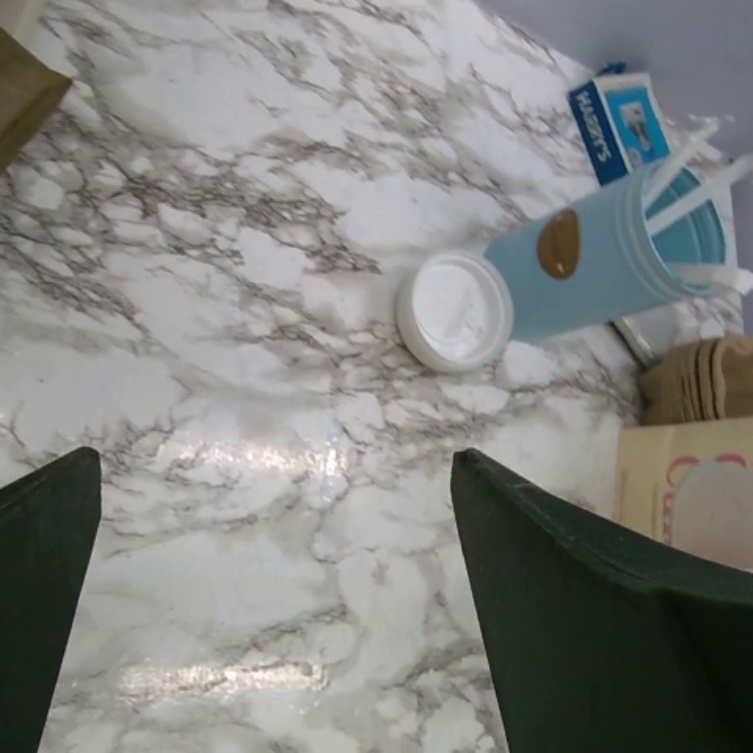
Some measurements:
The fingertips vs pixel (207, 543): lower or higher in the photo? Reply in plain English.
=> In the photo, the fingertips appear higher than pixel (207, 543).
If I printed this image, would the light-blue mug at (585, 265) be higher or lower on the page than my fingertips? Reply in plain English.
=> In the image, the light-blue mug at (585, 265) appears higher than the fingertips.
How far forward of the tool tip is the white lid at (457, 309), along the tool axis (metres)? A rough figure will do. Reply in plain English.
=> Estimated 0.28 metres.
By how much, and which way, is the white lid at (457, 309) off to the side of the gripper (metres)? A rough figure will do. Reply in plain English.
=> For the white lid at (457, 309): 0.13 metres to the right.
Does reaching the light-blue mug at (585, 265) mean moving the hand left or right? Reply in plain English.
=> It's right for the light-blue mug at (585, 265).
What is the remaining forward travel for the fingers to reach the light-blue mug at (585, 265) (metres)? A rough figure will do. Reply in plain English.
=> 0.28 metres along the approach axis.
